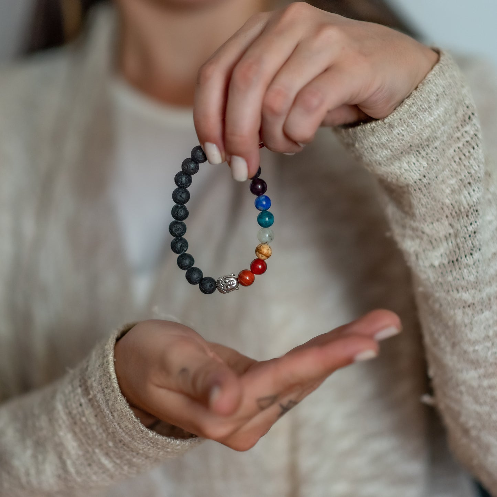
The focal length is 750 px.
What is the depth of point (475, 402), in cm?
39.1
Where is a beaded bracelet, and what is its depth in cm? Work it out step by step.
Location: (181, 230)
Edge pixels: (191, 151), (239, 285)
Apparent size = sqrt((239 - 191)^2 + (285 - 151)^2) = 142 px
Actual size: about 7.0 cm
Depth = focal length * actual size / apparent size = 750 * 7.0 / 142 = 37.0 cm
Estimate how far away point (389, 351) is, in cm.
48.0
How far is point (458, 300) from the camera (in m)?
0.367
